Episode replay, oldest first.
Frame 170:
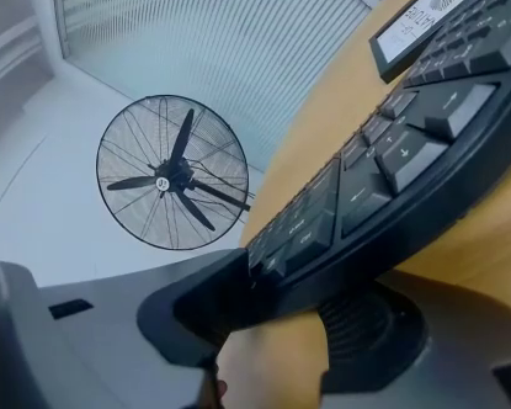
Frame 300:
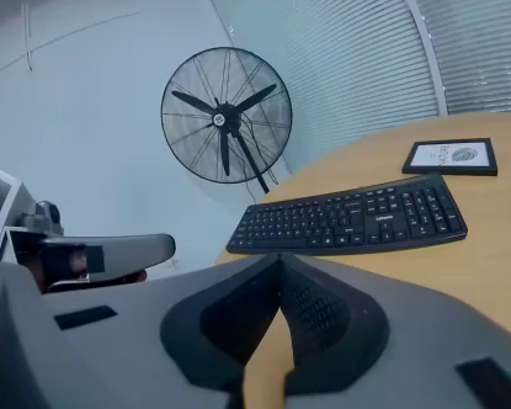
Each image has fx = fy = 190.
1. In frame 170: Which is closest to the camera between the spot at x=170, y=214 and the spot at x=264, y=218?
the spot at x=264, y=218
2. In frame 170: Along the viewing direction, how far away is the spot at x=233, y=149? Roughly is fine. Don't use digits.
eighty centimetres
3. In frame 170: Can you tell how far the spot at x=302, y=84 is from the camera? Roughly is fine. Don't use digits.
sixty-two centimetres
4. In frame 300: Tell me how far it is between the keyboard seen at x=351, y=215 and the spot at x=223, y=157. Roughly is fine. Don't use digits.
eighty-seven centimetres
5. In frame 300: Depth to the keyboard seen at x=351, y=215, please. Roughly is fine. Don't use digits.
thirty centimetres
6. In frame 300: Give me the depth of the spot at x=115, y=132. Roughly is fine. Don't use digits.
one hundred one centimetres
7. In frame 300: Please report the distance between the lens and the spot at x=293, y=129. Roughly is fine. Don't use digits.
one hundred fourteen centimetres
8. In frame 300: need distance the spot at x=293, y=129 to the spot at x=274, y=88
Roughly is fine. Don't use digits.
thirty-seven centimetres
